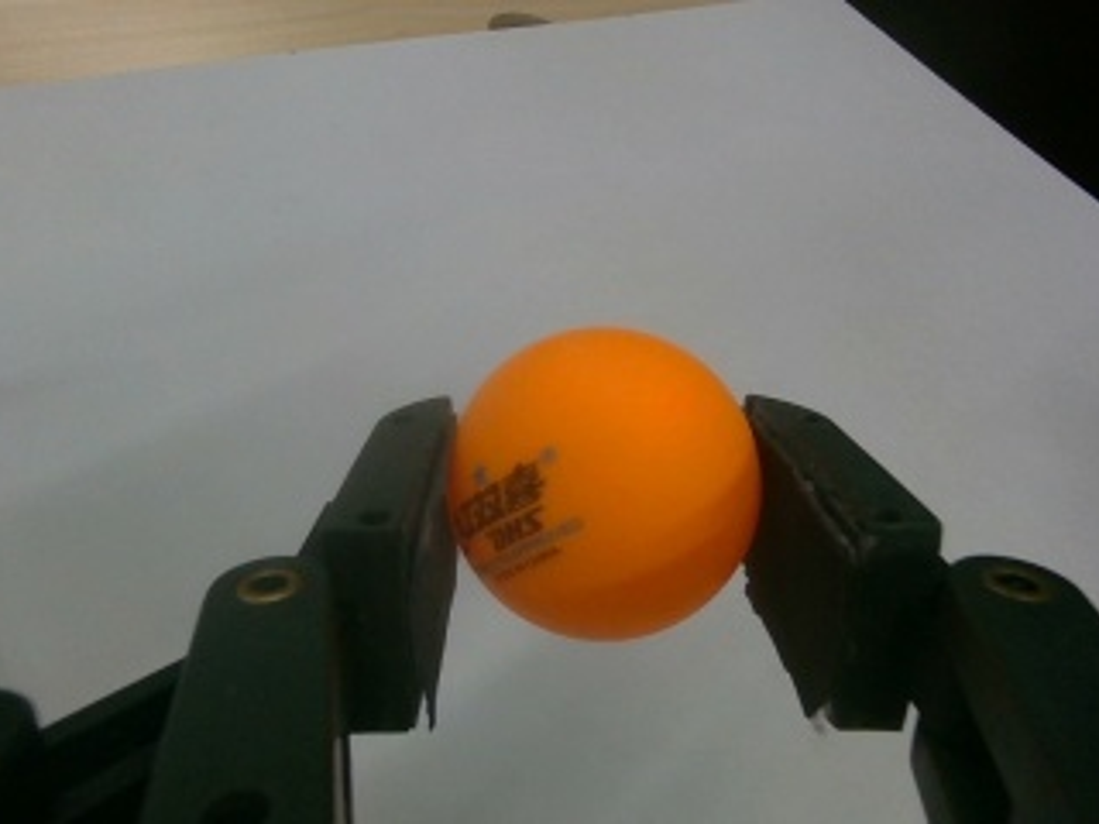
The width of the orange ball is 3 cm.
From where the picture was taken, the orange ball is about 7 cm away.
